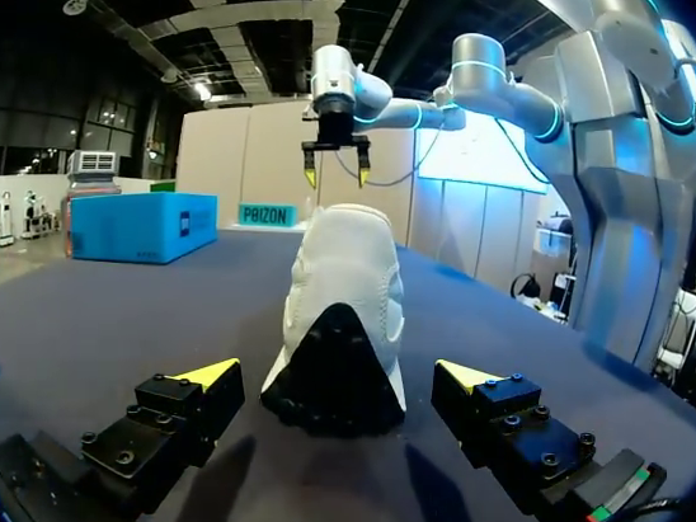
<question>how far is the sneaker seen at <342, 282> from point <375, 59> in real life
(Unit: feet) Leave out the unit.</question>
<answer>19.4</answer>
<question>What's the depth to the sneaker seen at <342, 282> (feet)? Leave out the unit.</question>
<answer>0.4</answer>
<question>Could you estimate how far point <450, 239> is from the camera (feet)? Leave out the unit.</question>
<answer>7.7</answer>
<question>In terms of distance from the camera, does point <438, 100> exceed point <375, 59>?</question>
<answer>no</answer>
